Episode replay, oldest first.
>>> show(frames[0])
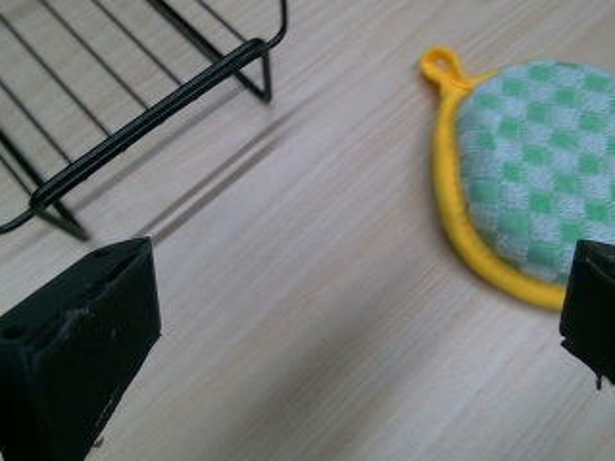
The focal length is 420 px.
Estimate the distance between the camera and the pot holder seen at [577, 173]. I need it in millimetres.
~168 millimetres
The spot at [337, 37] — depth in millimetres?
~224 millimetres
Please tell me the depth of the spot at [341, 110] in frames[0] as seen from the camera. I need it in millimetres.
~208 millimetres
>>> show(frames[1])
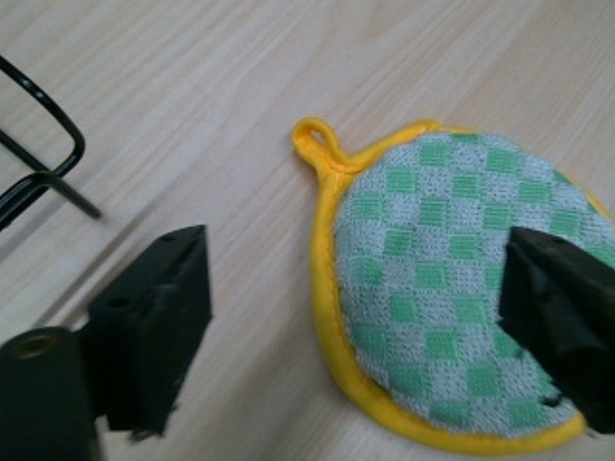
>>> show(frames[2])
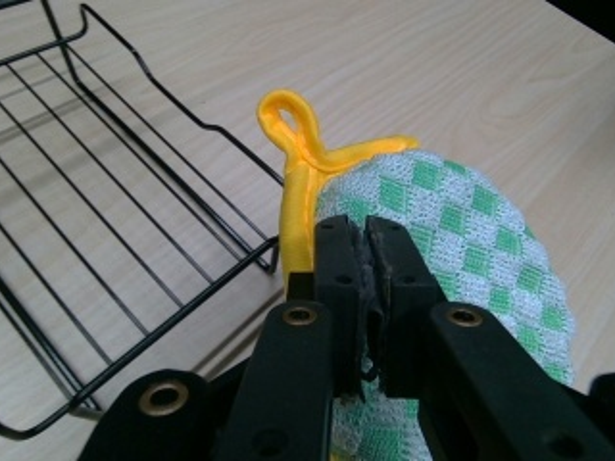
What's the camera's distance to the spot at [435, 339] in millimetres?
~69 millimetres
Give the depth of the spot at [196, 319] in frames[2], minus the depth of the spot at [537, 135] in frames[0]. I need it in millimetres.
42 millimetres
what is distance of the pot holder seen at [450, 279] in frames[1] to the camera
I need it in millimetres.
~137 millimetres
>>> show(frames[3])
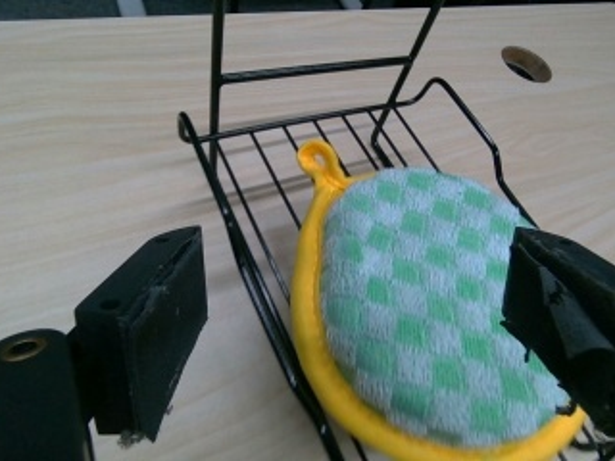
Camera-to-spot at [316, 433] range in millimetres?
~170 millimetres
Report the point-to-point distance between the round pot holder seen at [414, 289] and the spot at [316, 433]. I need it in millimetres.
~77 millimetres
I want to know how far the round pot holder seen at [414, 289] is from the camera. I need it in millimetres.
~141 millimetres
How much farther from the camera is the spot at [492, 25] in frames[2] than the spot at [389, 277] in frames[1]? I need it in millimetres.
265 millimetres
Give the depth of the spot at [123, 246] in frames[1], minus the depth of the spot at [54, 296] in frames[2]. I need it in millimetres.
-51 millimetres
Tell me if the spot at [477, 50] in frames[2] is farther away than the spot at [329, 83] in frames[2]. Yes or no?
Yes
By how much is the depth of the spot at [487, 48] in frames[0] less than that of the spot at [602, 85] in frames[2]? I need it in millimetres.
160 millimetres
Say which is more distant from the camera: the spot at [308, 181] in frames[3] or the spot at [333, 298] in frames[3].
The spot at [308, 181] in frames[3]
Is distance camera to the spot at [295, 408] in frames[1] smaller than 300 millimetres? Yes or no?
Yes
